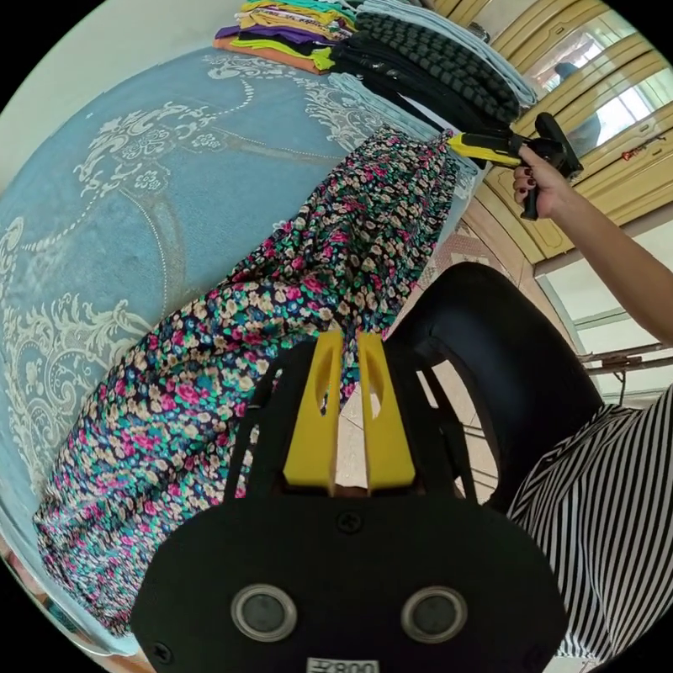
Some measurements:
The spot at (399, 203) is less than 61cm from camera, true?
Yes.

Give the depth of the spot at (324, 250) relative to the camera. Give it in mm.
273

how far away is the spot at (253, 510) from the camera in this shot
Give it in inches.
2

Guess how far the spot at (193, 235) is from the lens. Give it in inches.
10

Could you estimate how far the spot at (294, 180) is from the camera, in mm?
303

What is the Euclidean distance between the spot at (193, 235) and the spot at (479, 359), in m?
0.41

